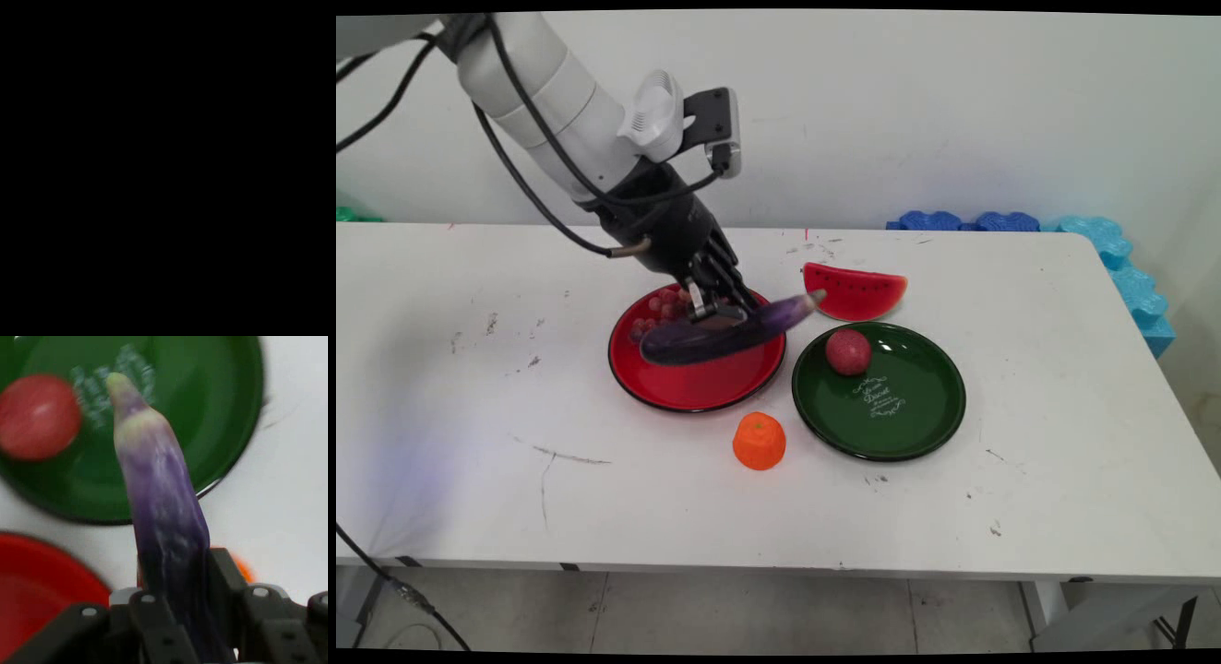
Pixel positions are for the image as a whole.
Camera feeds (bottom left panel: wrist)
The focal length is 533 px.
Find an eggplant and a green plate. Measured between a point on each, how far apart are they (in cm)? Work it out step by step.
Eggplant: pixel (163, 510), depth ≈ 18.9 cm
Green plate: pixel (205, 413), depth ≈ 41.1 cm
Offset in the image plane ≈ 9.7 cm
Depth offset = 41.1 - 18.9 = 22.2 cm
Straight-line distance = sqrt(offset in the image plane^2 + depth offset^2) = sqrt(9.7^2 + 22.2^2) = 24.2 cm
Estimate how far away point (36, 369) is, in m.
0.43
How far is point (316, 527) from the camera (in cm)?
39.9
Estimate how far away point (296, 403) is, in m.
0.41
